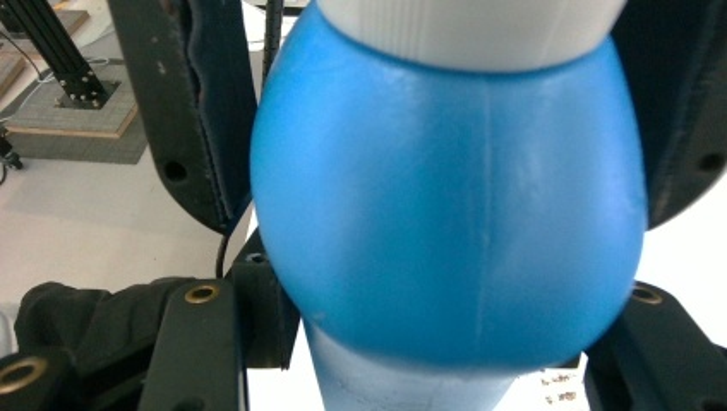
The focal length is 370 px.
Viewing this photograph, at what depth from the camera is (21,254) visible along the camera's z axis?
1048mm

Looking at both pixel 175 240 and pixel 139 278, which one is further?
pixel 175 240

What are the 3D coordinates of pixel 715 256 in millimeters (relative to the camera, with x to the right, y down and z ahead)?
(306, 44, 322)

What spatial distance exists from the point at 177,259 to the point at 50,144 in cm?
72.6

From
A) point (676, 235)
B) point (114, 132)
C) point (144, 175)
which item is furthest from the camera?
point (114, 132)

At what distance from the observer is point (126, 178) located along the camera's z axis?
121.7 cm

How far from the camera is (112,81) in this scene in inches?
58.20

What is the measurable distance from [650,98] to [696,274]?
349mm

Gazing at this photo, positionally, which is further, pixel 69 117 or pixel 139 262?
pixel 69 117

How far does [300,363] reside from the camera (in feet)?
0.845

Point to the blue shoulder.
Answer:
(446, 206)

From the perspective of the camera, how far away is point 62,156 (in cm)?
126.8

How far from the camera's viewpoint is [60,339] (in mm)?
333

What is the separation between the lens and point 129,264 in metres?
1.033

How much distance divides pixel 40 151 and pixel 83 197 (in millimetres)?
306

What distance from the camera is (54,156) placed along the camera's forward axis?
126.7cm

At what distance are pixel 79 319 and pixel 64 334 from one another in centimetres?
1.6

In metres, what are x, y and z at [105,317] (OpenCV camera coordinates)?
(-0.241, 0.106, 0.347)
